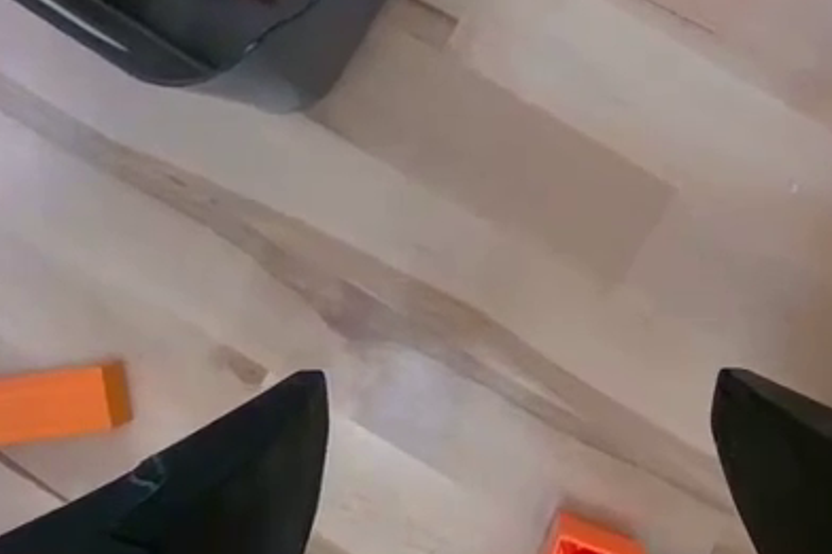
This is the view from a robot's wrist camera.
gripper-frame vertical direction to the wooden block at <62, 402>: down
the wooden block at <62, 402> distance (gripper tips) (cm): 21.6
